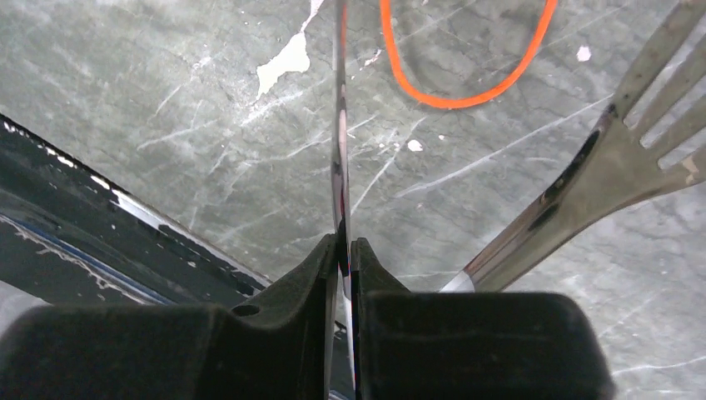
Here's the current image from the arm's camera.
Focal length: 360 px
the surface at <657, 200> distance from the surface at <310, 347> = 23.9 centimeters
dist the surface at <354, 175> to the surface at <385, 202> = 2.6 centimeters
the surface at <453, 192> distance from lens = 21.6 centimeters
